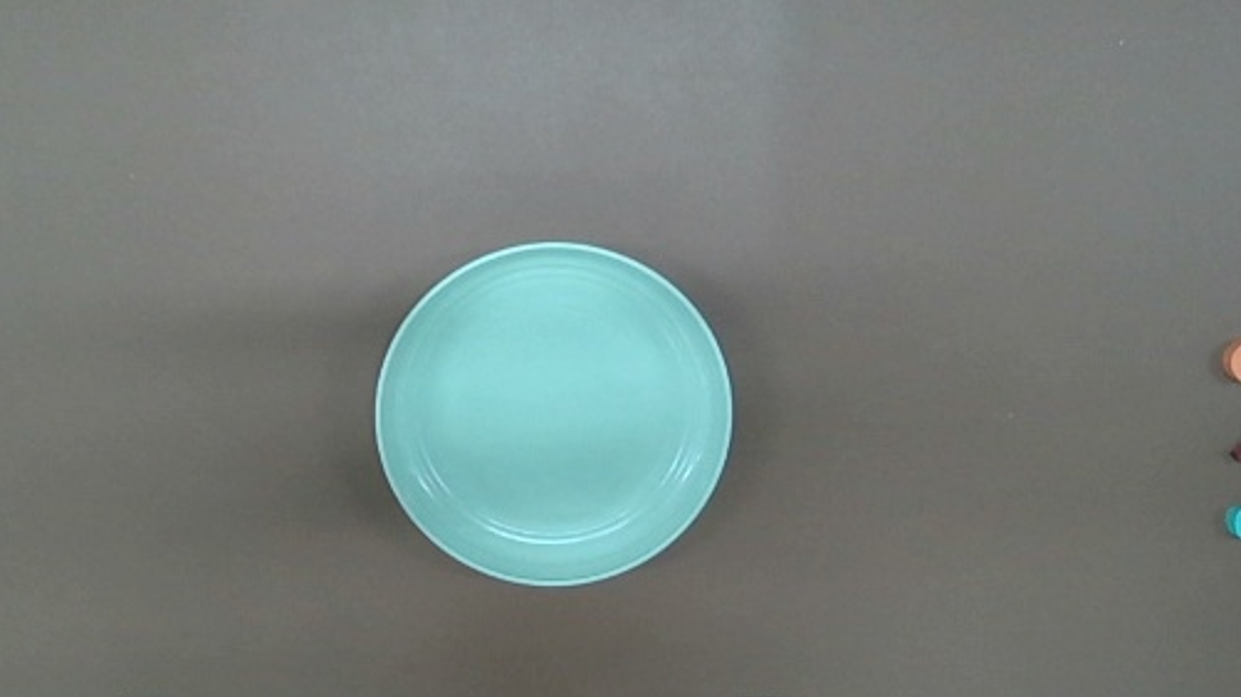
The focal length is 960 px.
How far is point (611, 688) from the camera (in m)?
0.59
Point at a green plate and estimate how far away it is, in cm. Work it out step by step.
Position in the image: (550, 384)
Edge pixels: (376, 413), (730, 413)
Size in pixels = 730 - 376 = 354 px
Physical size ≈ 19.7 cm
Depth = focal length · physical size / size in pixels = 960 · 19.7 / 354 = 53.4 cm
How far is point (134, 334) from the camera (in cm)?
54.9
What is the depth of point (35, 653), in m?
0.59
